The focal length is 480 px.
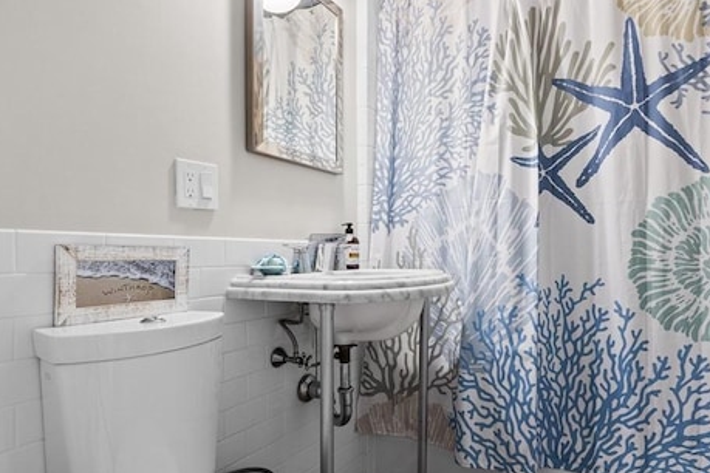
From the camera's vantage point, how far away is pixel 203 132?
1.28m

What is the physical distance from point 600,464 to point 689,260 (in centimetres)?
72

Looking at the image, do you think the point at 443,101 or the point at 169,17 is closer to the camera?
the point at 169,17

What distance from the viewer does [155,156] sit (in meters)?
1.16

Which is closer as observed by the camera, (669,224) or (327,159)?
(669,224)

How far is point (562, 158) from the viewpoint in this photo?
1.59m

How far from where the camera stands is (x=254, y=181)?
4.70 ft

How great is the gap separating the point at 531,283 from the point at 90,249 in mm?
1245

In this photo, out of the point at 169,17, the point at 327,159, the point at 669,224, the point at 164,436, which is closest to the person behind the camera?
the point at 164,436

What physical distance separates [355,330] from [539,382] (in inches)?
28.5

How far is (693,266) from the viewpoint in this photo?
1.38 metres

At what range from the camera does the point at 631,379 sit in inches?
56.5

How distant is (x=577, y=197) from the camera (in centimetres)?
156

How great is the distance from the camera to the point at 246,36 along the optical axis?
55.4 inches

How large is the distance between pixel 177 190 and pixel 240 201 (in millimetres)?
214

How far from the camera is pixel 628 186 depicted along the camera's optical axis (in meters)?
1.47

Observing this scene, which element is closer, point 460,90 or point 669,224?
point 669,224

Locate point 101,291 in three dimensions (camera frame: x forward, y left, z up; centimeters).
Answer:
(103, 52, -11)

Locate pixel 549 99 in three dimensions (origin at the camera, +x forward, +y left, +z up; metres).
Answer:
(1.61, -0.68, 0.47)

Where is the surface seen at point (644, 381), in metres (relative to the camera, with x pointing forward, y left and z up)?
(1.43, -0.92, -0.46)

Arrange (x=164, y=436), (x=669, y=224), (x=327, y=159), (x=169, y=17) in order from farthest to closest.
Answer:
1. (x=327, y=159)
2. (x=669, y=224)
3. (x=169, y=17)
4. (x=164, y=436)

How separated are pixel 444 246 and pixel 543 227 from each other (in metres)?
0.36

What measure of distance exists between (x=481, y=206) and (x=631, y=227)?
1.61 feet
